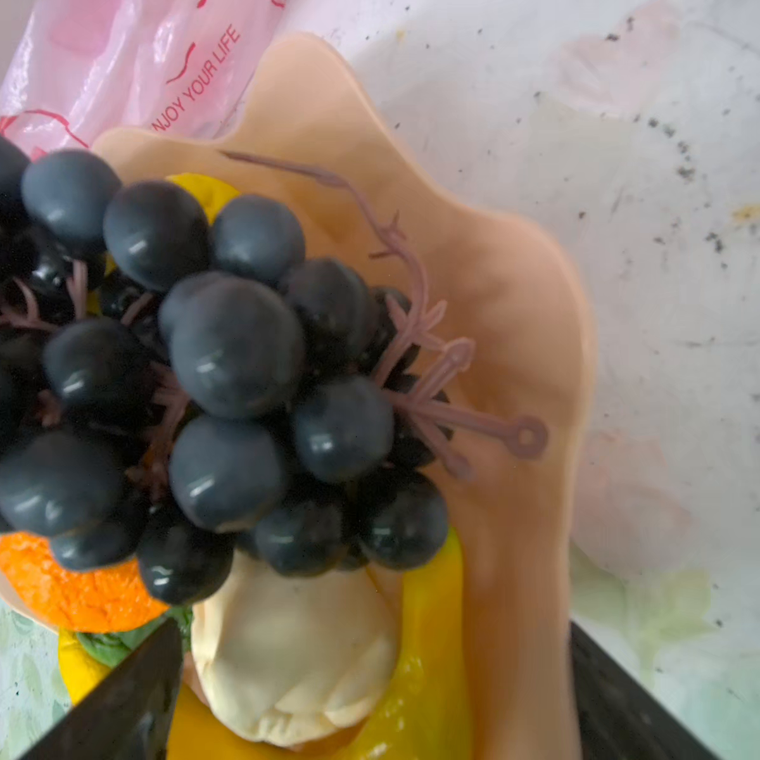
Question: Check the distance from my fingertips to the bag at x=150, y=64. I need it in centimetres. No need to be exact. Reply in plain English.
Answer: About 23 cm.

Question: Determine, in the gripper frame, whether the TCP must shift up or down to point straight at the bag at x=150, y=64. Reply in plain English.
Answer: It's up.

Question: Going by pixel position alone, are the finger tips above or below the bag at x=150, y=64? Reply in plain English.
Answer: The finger tips appear below the bag at x=150, y=64 in the image.

